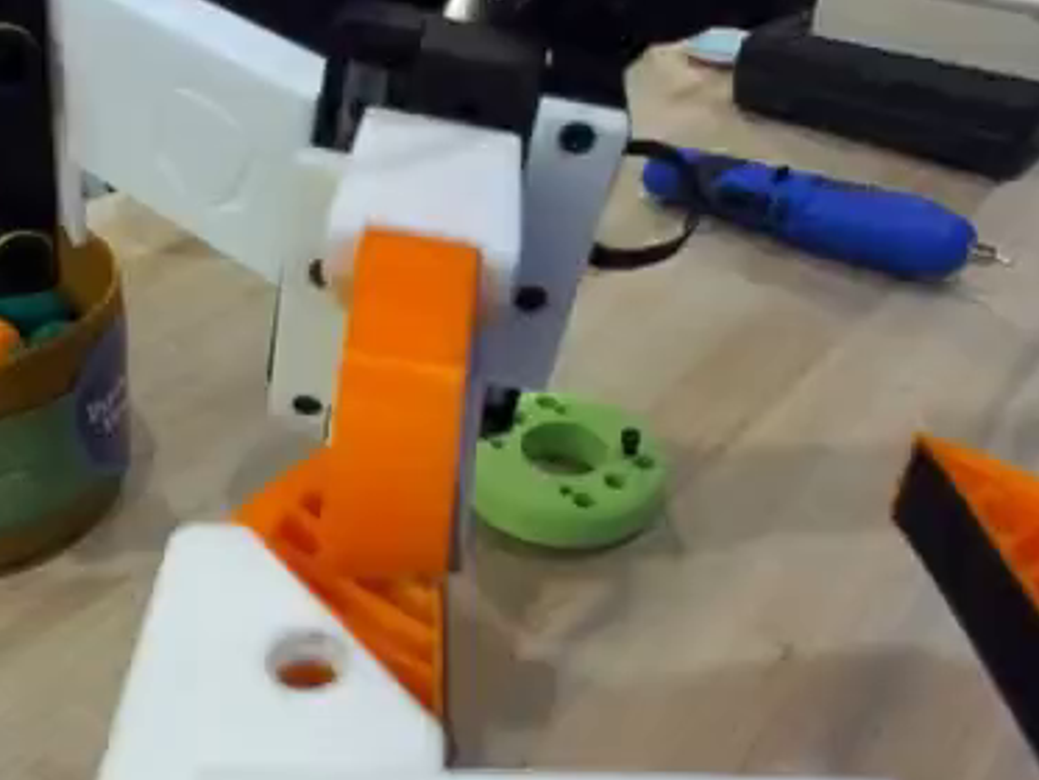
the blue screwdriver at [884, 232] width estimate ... 43 millimetres.
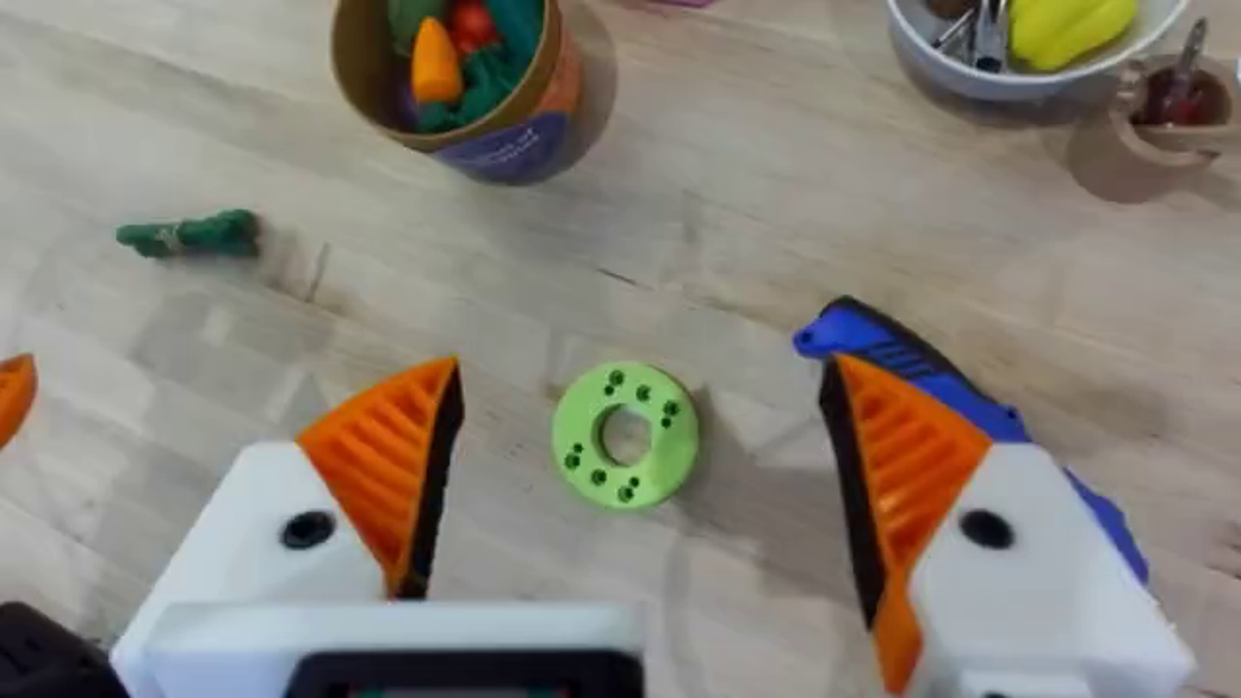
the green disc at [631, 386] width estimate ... 89 millimetres.
